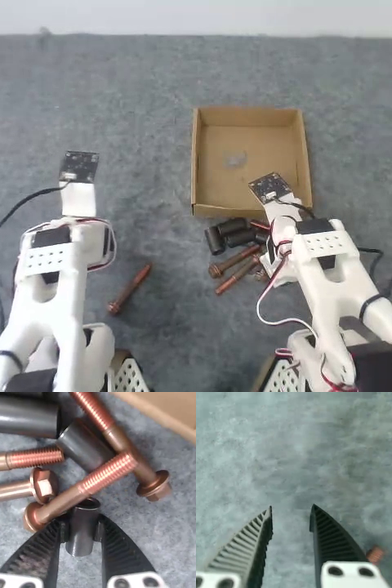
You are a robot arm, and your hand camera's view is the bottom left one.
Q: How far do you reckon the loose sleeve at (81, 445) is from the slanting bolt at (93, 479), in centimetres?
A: 1.9 cm
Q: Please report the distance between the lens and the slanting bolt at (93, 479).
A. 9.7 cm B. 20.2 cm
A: A
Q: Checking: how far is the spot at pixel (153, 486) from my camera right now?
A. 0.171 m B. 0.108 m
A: B
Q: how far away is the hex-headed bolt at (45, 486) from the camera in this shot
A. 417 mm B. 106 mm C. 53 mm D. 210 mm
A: B
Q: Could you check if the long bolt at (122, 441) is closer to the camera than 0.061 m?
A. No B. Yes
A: A
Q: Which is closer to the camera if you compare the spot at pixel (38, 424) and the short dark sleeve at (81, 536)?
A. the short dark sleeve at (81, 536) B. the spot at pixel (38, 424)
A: B
